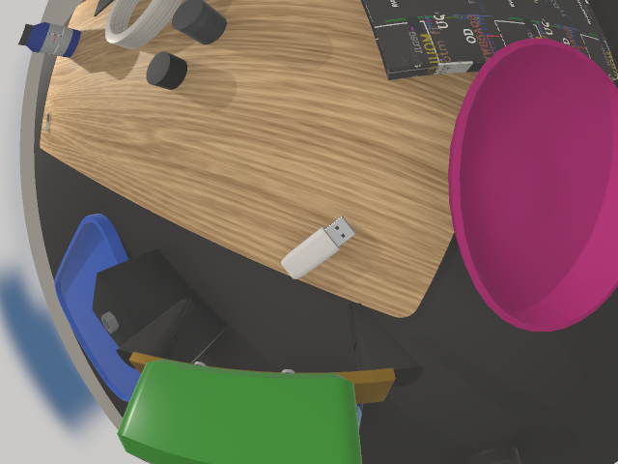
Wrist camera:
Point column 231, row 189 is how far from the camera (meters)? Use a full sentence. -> Point column 231, row 189 appears at a camera distance of 0.155 meters.
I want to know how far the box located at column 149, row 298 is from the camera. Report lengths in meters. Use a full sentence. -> Seen from the camera, the box located at column 149, row 298 lies at a depth of 0.150 meters.
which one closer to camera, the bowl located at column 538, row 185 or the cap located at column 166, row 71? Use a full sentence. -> From the camera's viewpoint, the closer of the bowl located at column 538, row 185 and the cap located at column 166, row 71 is the bowl.
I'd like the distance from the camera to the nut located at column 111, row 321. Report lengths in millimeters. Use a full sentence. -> The distance from the camera to the nut located at column 111, row 321 is 128 millimeters.
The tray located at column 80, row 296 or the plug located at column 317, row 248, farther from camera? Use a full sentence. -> Checking the tray located at column 80, row 296 against the plug located at column 317, row 248, the farther from the camera turns out to be the tray.
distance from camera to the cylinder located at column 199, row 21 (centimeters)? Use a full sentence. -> The camera is separated from the cylinder located at column 199, row 21 by 10.9 centimeters.
